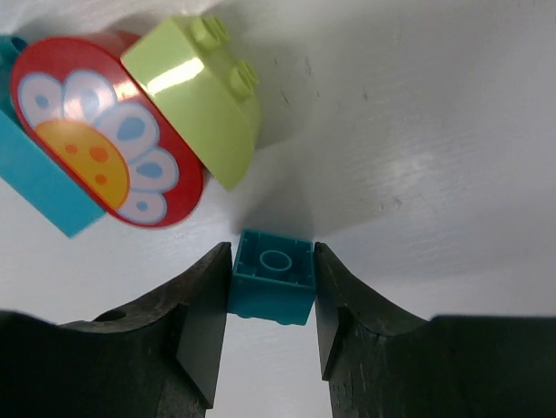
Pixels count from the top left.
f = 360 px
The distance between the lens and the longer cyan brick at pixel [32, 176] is 11.3 centimeters.
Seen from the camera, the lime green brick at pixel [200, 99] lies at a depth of 9.9 centimeters.
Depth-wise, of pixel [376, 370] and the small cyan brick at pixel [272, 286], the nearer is pixel [376, 370].
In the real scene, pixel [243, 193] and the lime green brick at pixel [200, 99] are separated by 5.5 centimeters, point to point.
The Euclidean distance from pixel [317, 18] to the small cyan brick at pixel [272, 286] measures 9.2 centimeters.
